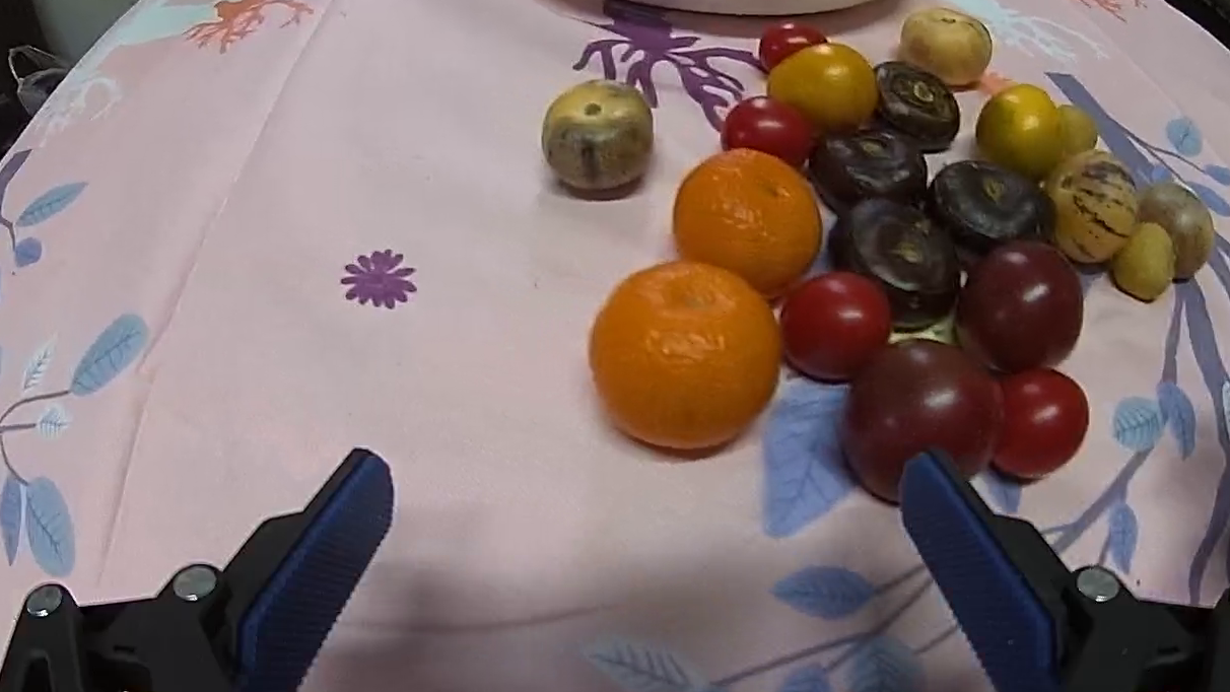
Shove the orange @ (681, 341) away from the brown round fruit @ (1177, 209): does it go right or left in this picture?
left

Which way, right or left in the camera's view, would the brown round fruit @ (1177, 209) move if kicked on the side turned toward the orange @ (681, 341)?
right

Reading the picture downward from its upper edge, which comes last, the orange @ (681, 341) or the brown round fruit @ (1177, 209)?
the orange

